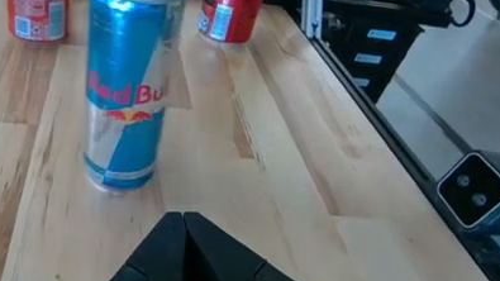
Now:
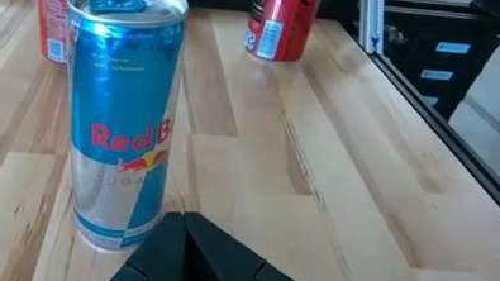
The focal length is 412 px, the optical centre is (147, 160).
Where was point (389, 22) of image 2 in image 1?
[328, 9]
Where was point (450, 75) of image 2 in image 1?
[379, 59]
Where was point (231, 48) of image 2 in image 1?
[186, 30]
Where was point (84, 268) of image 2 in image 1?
[58, 221]
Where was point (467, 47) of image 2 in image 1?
[394, 34]
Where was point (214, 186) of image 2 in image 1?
[171, 152]
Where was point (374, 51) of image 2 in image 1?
[313, 35]
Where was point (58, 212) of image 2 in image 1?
[33, 173]
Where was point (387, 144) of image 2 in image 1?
[320, 118]
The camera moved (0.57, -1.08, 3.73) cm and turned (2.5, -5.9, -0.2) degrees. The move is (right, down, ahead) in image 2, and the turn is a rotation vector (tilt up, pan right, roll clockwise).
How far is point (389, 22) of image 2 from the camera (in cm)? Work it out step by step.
In image 1: (328, 9)
Lens distortion: small
Corrected for the turn = (328, 9) rotated by (-2.5, 5.9, 0.2) degrees = (378, 22)
Shift in x = 378 - 389 = -11 px
Pixels from centre = 378 - 147 = 231 px
Depth = (focal length * move right - pixels from centre * move ahead) / shift = (412 * 0.57 - 231 * 3.73) / (-11) = (234.84 - 861.63) / (-11) = -626.79 / (-11) = 57.0 cm
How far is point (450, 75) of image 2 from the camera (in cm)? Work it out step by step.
In image 1: (379, 59)
Lens distortion: small
Corrected for the turn = (379, 59) rotated by (-2.5, 5.9, 0.2) degrees = (436, 73)
Shift in x = 436 - 450 = -14 px
Pixels from centre = 436 - 147 = 289 px
Depth = (focal length * move right - pixels from centre * move ahead) / shift = (412 * 0.57 - 289 * 3.73) / (-14) = (234.84 - 1077.97) / (-14) = -843.13 / (-14) = 60.2 cm
